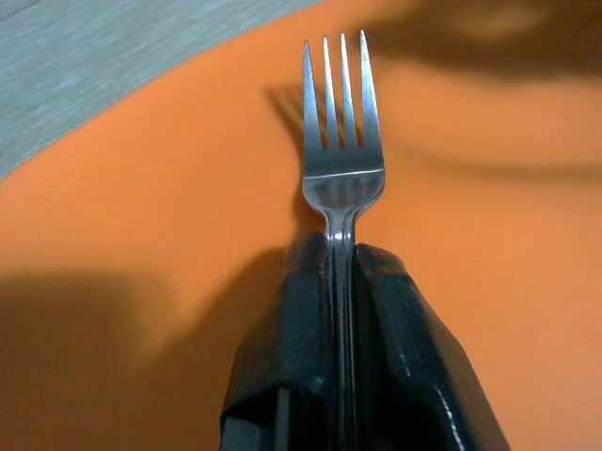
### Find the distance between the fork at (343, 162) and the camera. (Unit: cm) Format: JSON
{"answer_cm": 12.1}

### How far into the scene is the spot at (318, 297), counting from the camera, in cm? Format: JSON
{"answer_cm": 7.2}

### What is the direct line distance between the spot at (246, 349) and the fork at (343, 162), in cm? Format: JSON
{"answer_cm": 7.3}

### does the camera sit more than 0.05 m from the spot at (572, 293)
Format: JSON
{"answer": true}

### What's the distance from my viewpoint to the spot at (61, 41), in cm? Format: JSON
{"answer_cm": 21.5}

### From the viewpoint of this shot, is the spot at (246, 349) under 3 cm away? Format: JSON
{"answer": false}

